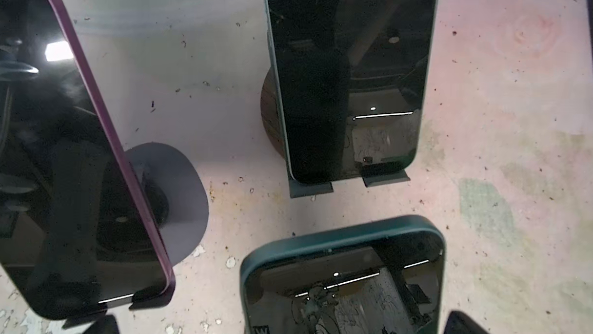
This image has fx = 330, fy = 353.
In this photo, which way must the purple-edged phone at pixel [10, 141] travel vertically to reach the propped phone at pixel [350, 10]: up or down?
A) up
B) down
A
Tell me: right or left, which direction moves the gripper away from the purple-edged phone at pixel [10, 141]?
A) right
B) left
A
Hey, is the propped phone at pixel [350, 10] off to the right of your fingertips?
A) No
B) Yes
B
